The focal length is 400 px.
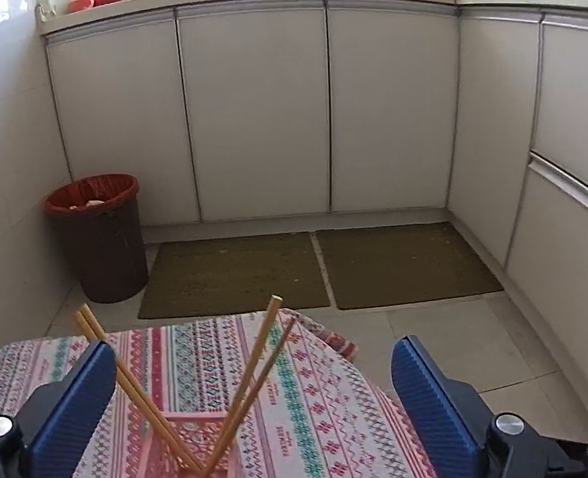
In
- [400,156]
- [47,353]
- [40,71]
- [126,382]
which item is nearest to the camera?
[126,382]

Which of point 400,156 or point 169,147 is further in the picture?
point 400,156

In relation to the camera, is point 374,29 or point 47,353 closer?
point 47,353

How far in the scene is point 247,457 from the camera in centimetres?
37.2

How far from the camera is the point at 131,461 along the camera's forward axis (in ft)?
1.17

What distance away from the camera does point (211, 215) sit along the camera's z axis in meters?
1.21

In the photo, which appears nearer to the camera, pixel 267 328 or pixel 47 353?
pixel 267 328

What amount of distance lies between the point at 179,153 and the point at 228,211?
23.9 cm

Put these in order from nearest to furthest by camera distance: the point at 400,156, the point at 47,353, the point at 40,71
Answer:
the point at 47,353 < the point at 40,71 < the point at 400,156

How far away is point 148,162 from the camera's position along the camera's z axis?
109.8cm

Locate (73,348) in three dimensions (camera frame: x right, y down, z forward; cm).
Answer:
(-31.4, 15.9, 49.3)

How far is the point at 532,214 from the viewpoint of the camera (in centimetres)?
80.3

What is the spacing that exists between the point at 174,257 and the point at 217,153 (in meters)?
0.35

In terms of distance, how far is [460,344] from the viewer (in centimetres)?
84.9

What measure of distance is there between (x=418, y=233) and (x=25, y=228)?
45.98 inches

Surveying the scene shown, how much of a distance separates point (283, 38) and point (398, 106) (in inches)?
15.02

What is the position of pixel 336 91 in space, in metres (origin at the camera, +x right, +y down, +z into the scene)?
(0.123, -0.409, 1.056)

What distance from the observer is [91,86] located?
96.2 centimetres

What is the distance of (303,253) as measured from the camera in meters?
1.20

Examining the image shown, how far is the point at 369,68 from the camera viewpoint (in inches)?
40.48

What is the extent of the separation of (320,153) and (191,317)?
587 mm

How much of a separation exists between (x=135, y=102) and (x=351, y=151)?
0.64m

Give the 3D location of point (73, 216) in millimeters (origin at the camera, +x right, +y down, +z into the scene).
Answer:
(-525, -55, 846)
